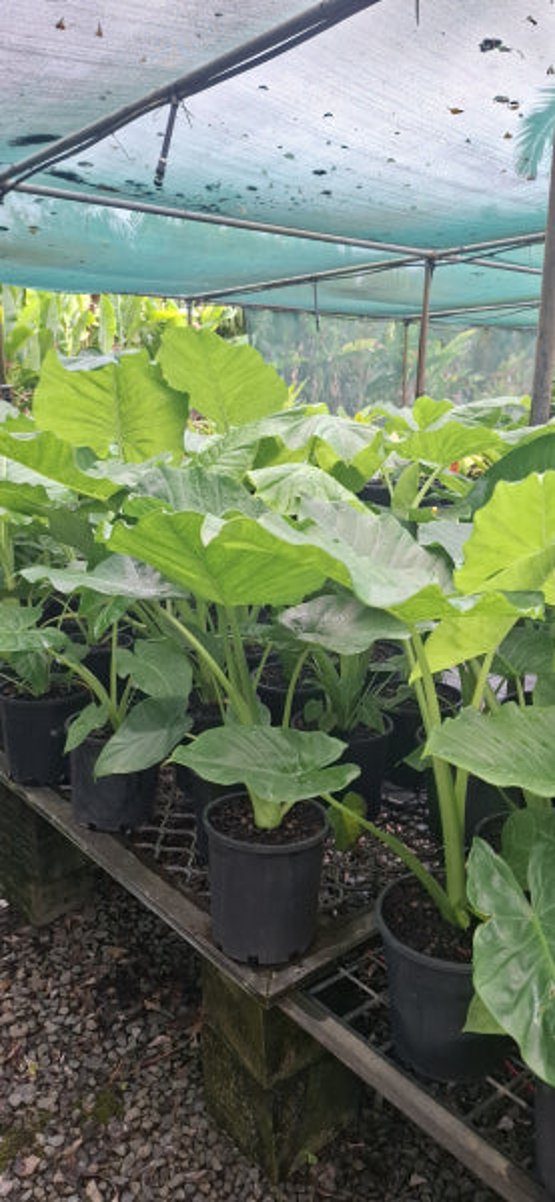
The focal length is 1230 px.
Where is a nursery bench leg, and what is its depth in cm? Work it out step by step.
Position in the image: (269, 1080)
Opposite edges: (203, 966), (317, 1150)
Size in pixels = √((317 − 203)² + (1150 − 966)²) = 216 px
Real size ≈ 41.7 cm
Depth = focal length × real size ÷ size in pixels = 1230 × 41.7 ÷ 216 = 237.5 cm
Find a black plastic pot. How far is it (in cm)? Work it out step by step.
Position in the image: (433, 1010)
Opposite edges: (377, 900), (469, 1078)
Size in pixels = √((469 − 377)² + (1078 − 900)²) = 200 px
Real size ≈ 32.6 cm
Depth = focal length × real size ÷ size in pixels = 1230 × 32.6 ÷ 200 = 200.5 cm
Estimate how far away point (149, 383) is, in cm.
254.5
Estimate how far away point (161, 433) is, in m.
2.645
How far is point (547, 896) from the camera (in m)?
1.803
